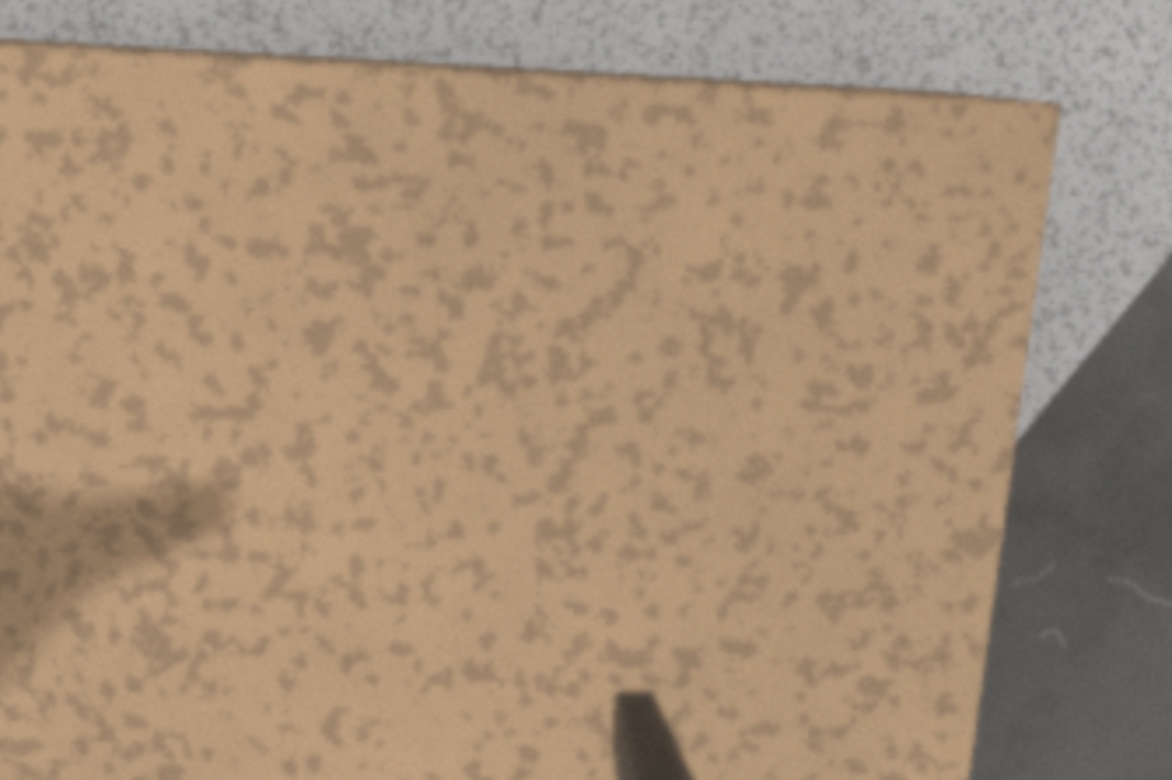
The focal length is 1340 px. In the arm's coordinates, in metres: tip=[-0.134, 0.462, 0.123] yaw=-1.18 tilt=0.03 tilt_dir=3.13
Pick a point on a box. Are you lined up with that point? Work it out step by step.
Box: at (355, 480)
Going straight down, the gripper lands at: (310, 393)
Error right in the image ≈ 0.007 m
Error up in the image ≈ -0.016 m
Image right, in the arm's axes = (cos(yaw), sin(yaw)) = (cos(-1.18), sin(-1.18)) = (0.381, -0.925)
Image up, in the arm's axes = (-sin(yaw), cos(yaw)) = (0.925, 0.381)
Move = error right × image right + error up × image up = 0.007 × (0.381, -0.925) + (-0.016) × (0.925, 0.381) = (-0.012, -0.013) m
Goal = tip + move = (-0.134, 0.462) + (-0.012, -0.013) = (-0.146, 0.449) m
Length of the move = √((-0.012)² + (-0.013)²) = 0.018 m
Lined up (within 0.02 m)? 0.018 < 0.02, so yes
